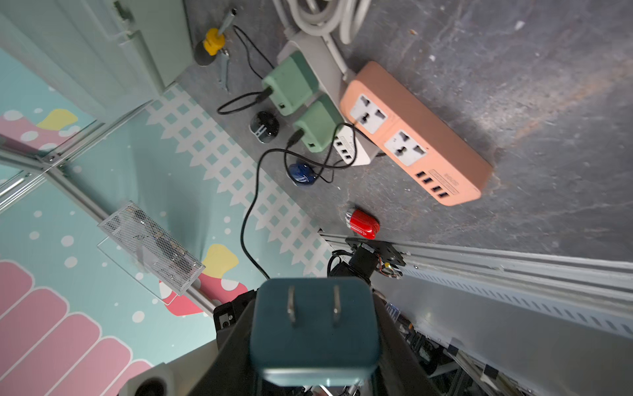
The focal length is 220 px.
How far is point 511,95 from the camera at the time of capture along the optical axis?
164 millimetres

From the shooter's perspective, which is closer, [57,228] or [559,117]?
[559,117]

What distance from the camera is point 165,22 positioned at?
342 millimetres

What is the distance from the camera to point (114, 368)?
641 millimetres

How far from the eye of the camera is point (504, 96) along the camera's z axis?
0.547 feet

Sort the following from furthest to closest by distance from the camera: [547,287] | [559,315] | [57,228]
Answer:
1. [57,228]
2. [559,315]
3. [547,287]

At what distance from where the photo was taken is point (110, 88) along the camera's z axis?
363 mm

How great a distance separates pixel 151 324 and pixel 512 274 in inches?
35.26

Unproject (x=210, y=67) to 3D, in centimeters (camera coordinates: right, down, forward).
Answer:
(-21.4, -24.6, 46.8)

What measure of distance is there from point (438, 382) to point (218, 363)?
4.116 meters

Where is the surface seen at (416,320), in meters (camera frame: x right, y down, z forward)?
(0.401, 0.459, 0.844)

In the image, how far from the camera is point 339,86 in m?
0.248

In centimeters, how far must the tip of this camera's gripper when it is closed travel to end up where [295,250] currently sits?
77.6

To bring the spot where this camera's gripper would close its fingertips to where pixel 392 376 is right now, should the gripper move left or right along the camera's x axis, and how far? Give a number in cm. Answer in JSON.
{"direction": "right", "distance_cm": 2.3}

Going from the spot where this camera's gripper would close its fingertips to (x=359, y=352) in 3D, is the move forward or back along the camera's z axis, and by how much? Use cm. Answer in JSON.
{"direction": "back", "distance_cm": 2.9}

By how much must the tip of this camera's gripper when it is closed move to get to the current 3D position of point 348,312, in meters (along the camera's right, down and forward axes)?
(0.012, -0.014, -0.022)

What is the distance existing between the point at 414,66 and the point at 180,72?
0.462m

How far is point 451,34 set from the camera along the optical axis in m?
0.162

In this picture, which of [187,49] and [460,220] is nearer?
[460,220]

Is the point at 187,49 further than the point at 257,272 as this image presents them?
No

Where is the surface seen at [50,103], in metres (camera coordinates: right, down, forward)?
(-0.629, -0.199, 0.532)

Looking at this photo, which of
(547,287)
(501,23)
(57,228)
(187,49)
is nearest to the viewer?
(501,23)

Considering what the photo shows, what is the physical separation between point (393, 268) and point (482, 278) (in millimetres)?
242

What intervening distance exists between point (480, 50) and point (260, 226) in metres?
0.760

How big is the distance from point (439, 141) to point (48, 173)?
3.094 ft

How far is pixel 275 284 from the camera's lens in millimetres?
79

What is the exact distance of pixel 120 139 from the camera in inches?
27.85
